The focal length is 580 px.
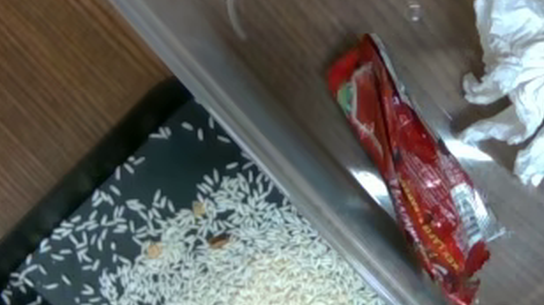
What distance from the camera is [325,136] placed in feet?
0.977

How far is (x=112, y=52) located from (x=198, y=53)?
0.092 m

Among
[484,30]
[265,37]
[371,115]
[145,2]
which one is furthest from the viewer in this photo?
[265,37]

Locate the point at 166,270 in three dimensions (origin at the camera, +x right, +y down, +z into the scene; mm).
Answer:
(-55, 63, 313)

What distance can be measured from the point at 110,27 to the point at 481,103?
7.43 inches

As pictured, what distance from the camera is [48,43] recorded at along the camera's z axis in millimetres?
304

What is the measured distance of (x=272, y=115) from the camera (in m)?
0.285

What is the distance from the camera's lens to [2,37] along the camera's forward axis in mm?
306

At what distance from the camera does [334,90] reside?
0.938 feet

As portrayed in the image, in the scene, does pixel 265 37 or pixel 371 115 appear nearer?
pixel 371 115

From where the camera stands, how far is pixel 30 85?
0.308m

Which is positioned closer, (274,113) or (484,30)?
(484,30)

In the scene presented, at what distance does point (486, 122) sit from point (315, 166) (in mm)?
86

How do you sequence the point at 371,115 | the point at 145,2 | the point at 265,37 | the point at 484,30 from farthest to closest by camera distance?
1. the point at 265,37
2. the point at 371,115
3. the point at 484,30
4. the point at 145,2

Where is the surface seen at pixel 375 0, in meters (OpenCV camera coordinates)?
(0.052, -0.076, 0.287)

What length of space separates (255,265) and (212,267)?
2.3 cm

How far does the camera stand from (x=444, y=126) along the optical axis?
29.3 centimetres

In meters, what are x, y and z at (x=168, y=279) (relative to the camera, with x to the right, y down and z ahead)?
(-0.054, 0.068, 0.314)

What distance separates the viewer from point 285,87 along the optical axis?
0.973 ft

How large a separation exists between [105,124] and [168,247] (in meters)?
0.072

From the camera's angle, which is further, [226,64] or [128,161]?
[128,161]

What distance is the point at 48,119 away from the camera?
31.0 cm

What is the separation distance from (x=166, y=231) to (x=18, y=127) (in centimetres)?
9.1
